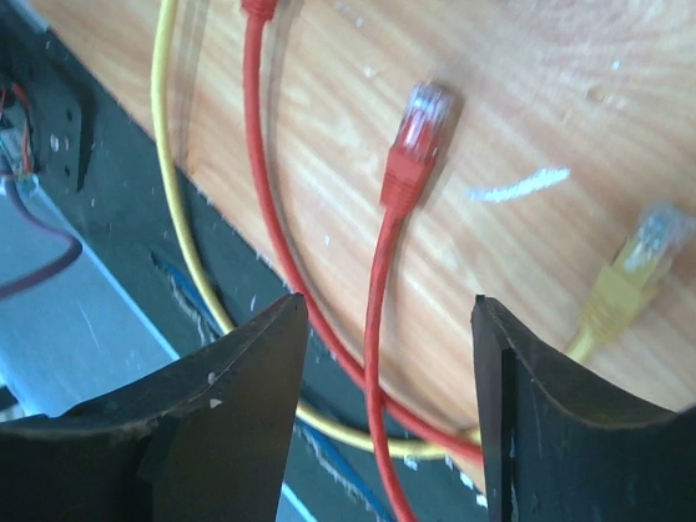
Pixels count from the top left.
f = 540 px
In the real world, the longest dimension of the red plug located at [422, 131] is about 0.04m.
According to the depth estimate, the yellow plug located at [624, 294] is 0.14m from the camera.
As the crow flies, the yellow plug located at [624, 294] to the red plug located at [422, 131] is 0.07m.
